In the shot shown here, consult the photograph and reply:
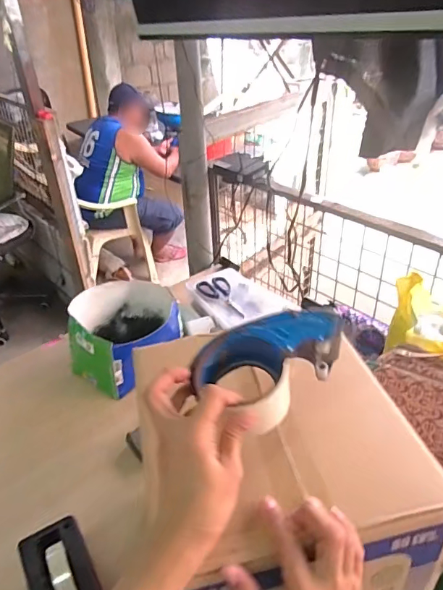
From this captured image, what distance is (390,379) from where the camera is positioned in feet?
2.52

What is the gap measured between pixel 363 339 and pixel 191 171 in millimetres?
663

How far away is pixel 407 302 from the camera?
82.9 centimetres

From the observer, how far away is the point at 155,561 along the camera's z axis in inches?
12.35

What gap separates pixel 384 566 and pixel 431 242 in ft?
2.06

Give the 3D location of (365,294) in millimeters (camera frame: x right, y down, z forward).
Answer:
(345, -1, 1066)

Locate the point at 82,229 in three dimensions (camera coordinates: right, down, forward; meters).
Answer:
(-0.796, -0.376, 2.561)

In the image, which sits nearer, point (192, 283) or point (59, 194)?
point (192, 283)

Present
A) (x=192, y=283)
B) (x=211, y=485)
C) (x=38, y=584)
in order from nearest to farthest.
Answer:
(x=211, y=485) < (x=38, y=584) < (x=192, y=283)

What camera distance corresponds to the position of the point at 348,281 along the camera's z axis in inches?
43.06

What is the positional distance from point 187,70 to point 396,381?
86.9 cm

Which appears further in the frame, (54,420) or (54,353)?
(54,353)

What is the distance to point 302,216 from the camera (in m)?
1.12

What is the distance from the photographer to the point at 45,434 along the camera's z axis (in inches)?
35.42

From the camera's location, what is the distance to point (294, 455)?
0.43 meters

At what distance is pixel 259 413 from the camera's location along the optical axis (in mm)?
380

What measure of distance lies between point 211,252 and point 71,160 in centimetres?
148.0

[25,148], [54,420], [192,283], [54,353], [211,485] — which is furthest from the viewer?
[25,148]

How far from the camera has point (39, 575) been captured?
56.1cm

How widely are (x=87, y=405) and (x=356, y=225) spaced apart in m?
0.71

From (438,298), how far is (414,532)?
61.4 centimetres

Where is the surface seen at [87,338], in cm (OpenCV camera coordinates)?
(-28.1, 9.0, 93.3)

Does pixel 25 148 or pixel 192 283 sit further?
pixel 25 148
